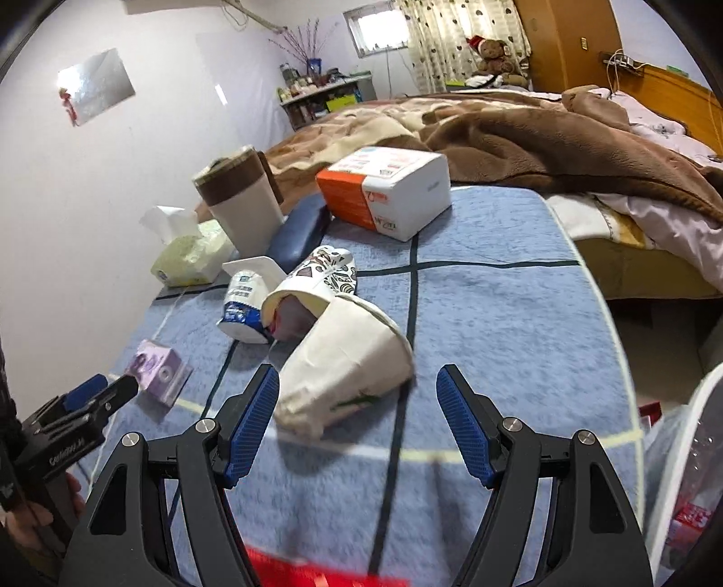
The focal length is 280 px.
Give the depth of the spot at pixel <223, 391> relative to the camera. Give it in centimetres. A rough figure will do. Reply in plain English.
The z-distance from the camera to the spot at pixel <223, 391> is 21cm.
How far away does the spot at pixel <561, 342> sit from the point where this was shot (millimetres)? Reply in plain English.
The distance from the camera to the spot at pixel <561, 342> is 149mm.
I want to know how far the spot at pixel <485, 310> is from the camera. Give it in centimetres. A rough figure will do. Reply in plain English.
The camera sees the spot at pixel <485, 310> at a depth of 19cm.
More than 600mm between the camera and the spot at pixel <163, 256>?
No
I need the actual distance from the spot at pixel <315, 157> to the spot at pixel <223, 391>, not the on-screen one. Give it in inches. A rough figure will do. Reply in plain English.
Going straight from the spot at pixel <315, 157> to the spot at pixel <223, 391> covers 26in.
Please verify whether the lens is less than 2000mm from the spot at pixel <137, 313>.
Yes
